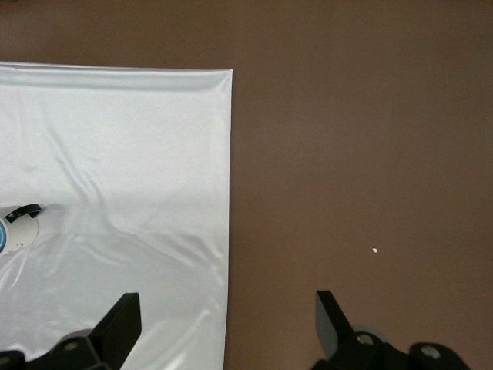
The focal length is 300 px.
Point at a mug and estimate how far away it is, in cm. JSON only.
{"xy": [18, 231], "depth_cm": 55.5}
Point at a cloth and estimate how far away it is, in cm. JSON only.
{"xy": [115, 177], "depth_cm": 60.9}
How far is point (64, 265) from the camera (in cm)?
62.4
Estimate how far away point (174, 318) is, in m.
0.631
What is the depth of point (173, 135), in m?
0.602
